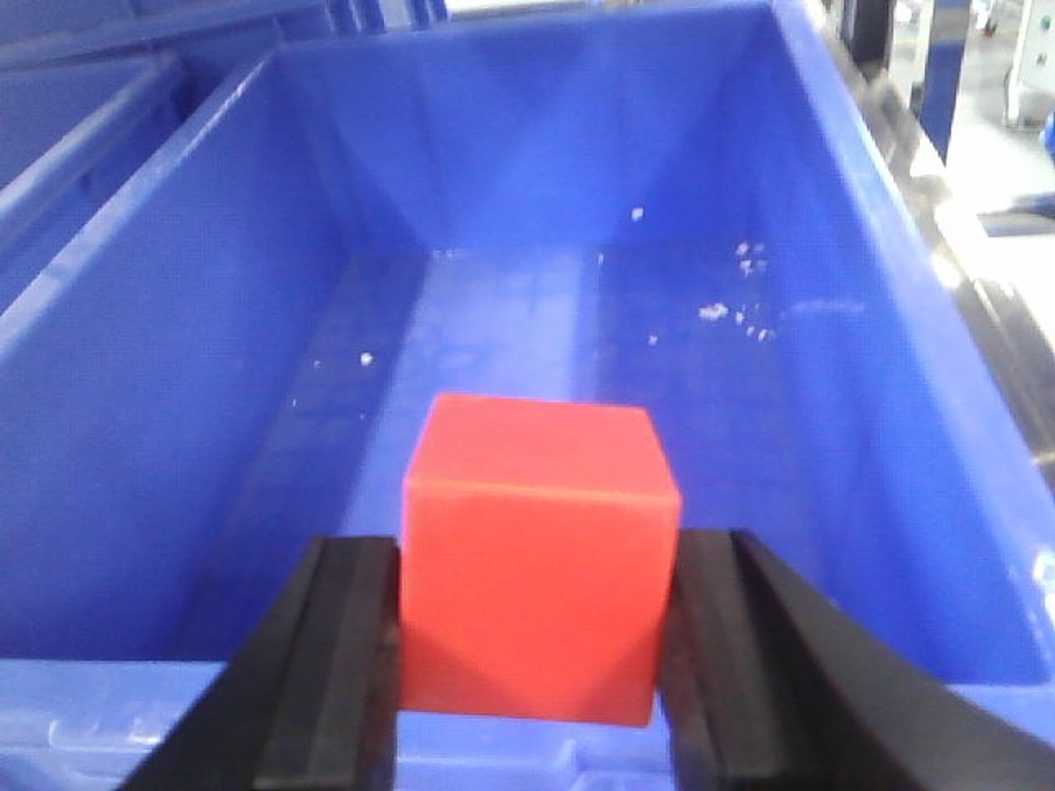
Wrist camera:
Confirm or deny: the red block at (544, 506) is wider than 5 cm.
Nope
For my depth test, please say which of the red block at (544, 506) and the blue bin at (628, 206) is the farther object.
blue bin
